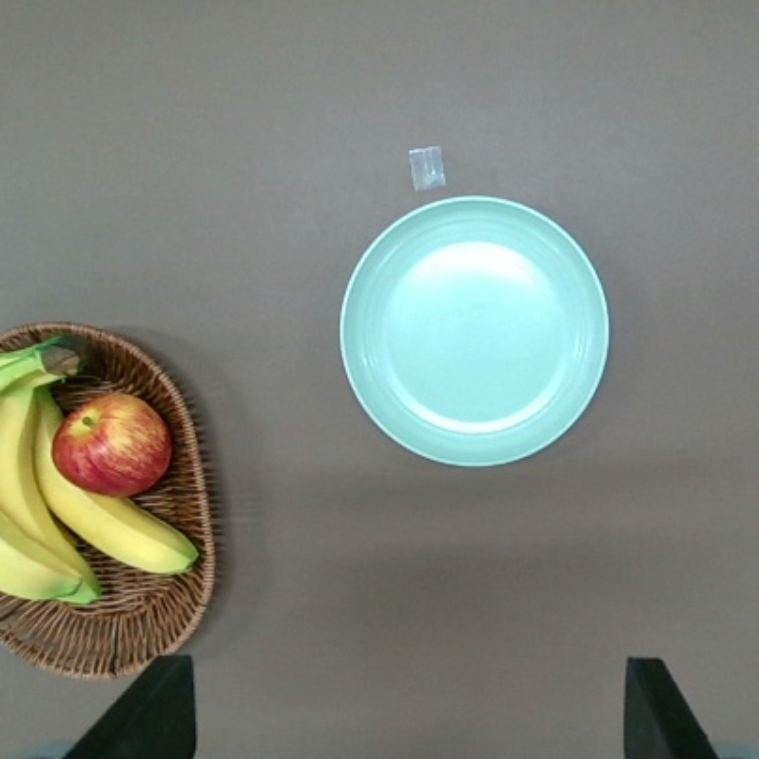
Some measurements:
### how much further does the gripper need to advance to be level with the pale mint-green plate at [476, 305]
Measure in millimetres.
Counting only the direction the gripper points, the pale mint-green plate at [476, 305] is ahead of the jaw tips by 398 millimetres.

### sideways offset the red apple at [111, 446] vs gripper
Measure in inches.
I need to move sideways to line up with the red apple at [111, 446], and the move is 9.3 inches to the left.

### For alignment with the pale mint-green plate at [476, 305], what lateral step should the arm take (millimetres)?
Lining my fingers up with the pale mint-green plate at [476, 305] takes a sideways move of 23 millimetres to the right.

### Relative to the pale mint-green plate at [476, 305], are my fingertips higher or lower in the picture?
The fingertips are lower in the picture.

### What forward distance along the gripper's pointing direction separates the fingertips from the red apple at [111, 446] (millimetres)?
Depth-wise, along the approach, the red apple at [111, 446] lies in front of the fingers by 351 millimetres.

